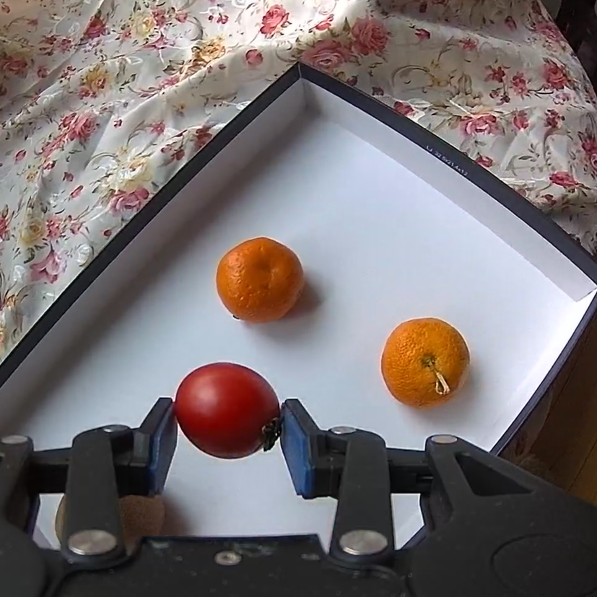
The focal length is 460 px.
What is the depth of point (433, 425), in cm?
20.9
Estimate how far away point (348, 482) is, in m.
0.073
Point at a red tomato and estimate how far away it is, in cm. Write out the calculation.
Location: (226, 418)
Endpoints: (226, 362), (226, 459)
Size in pixels = 459 - 362 = 97 px
Actual size ≈ 2.7 cm
Depth = focal length * actual size / size in pixels = 460 * 2.7 / 97 = 12.8 cm
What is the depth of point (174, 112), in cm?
30.8
